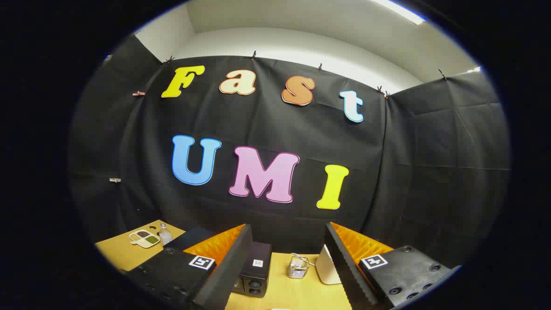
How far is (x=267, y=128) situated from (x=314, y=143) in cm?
27.5

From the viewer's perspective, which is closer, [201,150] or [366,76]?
[201,150]

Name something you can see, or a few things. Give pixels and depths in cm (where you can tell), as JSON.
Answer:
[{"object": "toaster oven", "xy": [255, 274], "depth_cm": 28.4}, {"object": "wire basket", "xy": [298, 266]}, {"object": "table", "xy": [292, 294]}]

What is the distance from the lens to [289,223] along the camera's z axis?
781mm

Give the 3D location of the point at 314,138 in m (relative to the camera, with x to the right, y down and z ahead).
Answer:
(0.218, -0.110, 0.836)

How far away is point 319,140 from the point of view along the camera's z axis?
837 mm

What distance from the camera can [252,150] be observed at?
0.81 meters

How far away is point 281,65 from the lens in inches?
33.72

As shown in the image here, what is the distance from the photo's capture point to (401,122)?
73.7cm

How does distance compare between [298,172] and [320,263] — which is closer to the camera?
[320,263]

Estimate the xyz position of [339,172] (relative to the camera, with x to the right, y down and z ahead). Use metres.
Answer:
(0.371, 0.116, 0.827)

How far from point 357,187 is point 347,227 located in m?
0.32

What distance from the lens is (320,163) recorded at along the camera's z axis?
32.50 inches

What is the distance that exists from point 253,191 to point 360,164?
66.1 cm

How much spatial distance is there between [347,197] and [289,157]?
452 millimetres

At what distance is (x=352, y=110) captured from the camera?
851 millimetres

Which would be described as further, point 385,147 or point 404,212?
point 385,147

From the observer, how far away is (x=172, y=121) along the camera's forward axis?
0.79 meters
